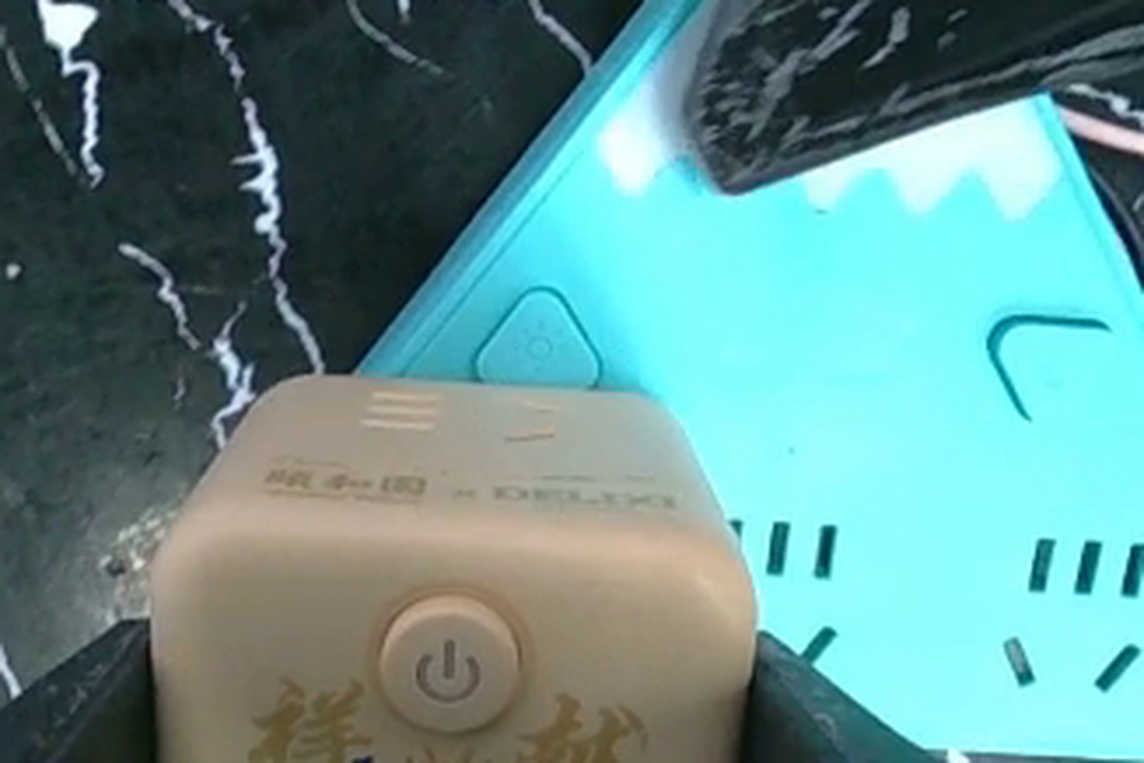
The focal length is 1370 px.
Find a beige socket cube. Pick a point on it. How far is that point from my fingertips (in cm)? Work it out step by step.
Where the fingertips would meet: pixel (459, 666), depth ≈ 14.9 cm
Beige socket cube: pixel (460, 617), depth ≈ 12.1 cm
Forward = object depth - fingertip depth = 12.1 - 14.9 = -2.8 cm
Right of the fingertips ≈ 0.0 cm
Down from the fingertips ≈ -0.8 cm
Total distance = √(forward² + right² + down²) = √((-2.8)² + 0.0² + (-0.8)²) = 2.9 cm
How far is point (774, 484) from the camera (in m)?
0.180
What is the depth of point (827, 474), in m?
0.179
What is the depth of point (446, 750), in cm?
12.5
